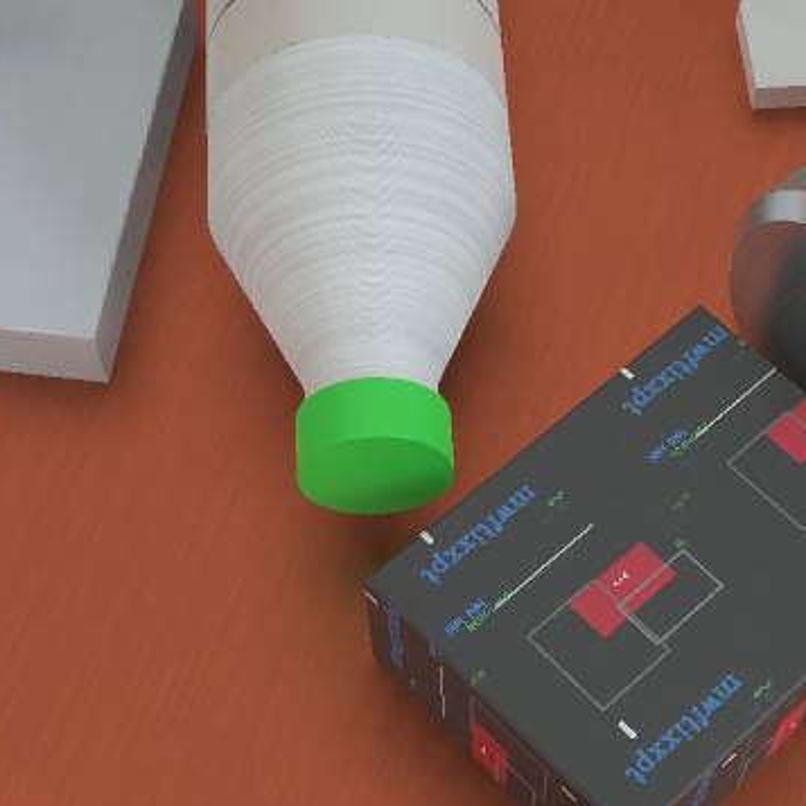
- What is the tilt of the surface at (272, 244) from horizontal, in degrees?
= 53
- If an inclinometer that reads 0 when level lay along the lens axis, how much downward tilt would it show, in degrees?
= 58
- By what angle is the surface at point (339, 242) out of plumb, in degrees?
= 63
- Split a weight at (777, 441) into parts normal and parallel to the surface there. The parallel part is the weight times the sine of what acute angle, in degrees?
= 0
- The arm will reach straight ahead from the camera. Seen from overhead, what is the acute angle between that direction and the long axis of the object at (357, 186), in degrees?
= 0
